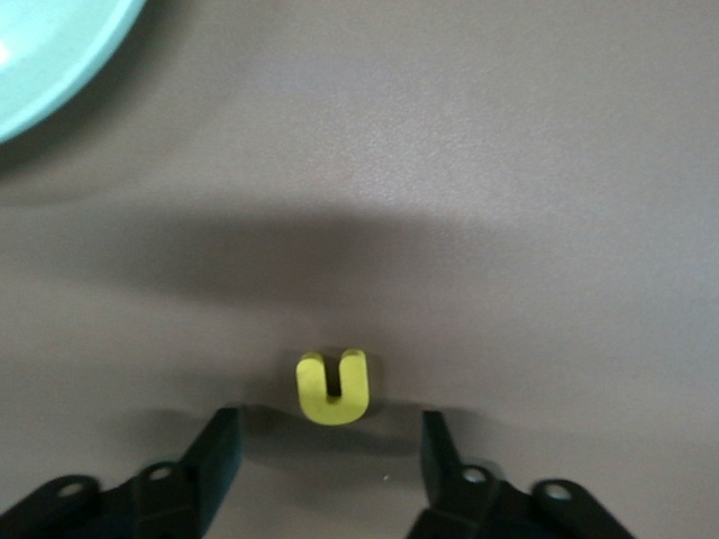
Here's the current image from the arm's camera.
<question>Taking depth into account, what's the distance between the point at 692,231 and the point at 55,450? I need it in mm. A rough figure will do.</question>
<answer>About 242 millimeters</answer>
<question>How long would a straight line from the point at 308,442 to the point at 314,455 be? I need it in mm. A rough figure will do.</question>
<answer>About 5 millimeters</answer>
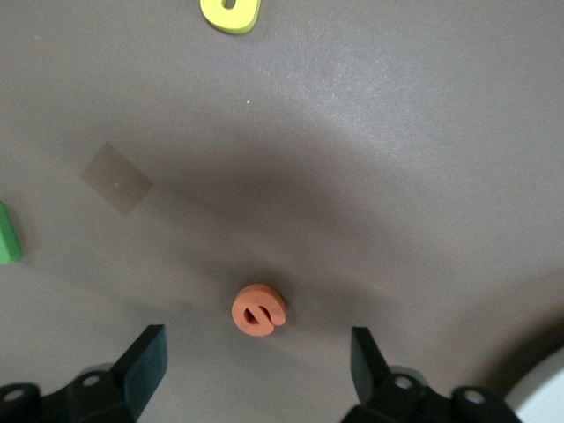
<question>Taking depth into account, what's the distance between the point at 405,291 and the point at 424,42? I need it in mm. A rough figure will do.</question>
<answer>About 116 millimeters</answer>
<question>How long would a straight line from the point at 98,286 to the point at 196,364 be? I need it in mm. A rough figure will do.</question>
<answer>About 67 millimeters</answer>
